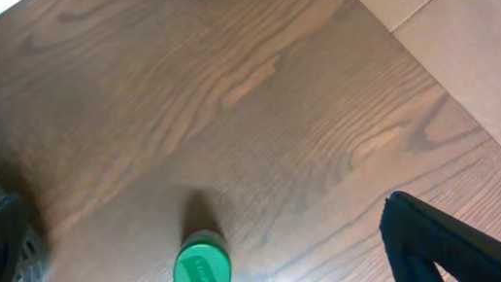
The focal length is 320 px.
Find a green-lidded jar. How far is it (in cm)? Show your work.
Position in the image: (203, 265)
Opposite edges: (178, 256), (228, 256)
Size in pixels = 228 - 178 = 50 px
Actual size ≈ 5.7 cm
Distance from the camera = focal length · actual size / size in pixels = 320 · 5.7 / 50 = 36.5 cm
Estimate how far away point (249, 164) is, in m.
0.453
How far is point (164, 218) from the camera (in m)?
0.442
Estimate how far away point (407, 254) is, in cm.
8.7
